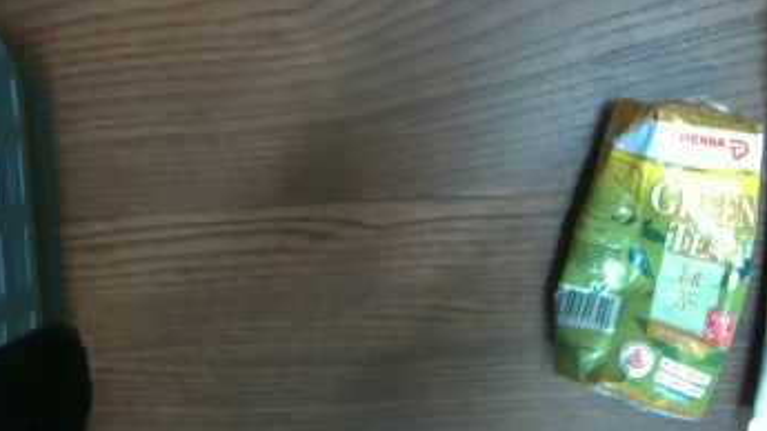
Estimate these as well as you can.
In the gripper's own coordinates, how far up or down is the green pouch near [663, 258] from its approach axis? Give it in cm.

Down: 12.2 cm

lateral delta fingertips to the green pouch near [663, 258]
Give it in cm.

Right: 9.0 cm

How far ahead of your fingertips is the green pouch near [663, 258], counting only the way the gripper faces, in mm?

179 mm

